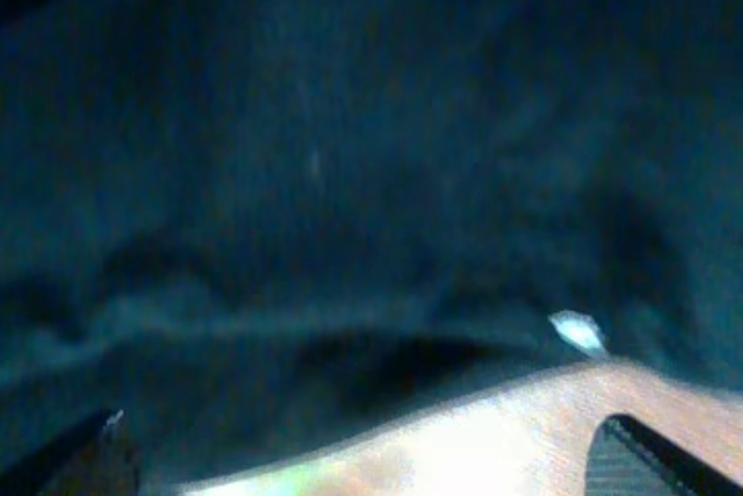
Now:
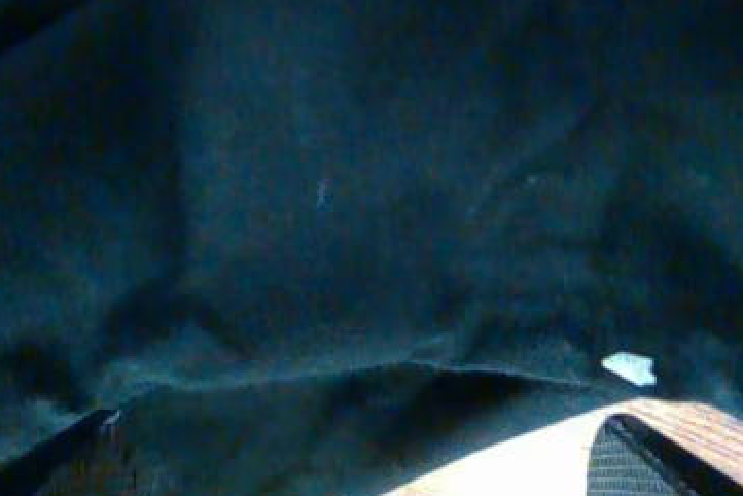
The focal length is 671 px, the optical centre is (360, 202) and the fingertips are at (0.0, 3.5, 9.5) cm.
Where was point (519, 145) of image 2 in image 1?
[496, 130]
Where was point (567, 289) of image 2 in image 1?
[528, 261]
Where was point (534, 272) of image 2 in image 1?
[500, 245]
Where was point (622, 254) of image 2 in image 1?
[578, 232]
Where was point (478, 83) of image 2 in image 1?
[464, 72]
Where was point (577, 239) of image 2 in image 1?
[539, 217]
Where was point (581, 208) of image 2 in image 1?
[545, 190]
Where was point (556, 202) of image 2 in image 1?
[524, 183]
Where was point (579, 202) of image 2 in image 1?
[544, 184]
